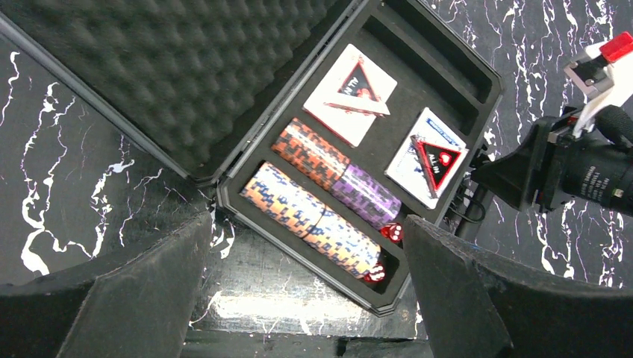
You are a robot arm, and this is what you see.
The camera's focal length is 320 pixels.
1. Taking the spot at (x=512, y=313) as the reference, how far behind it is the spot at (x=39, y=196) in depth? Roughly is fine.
Looks like 213 mm.
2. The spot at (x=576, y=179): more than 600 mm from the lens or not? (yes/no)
No
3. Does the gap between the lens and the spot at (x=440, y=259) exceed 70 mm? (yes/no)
Yes
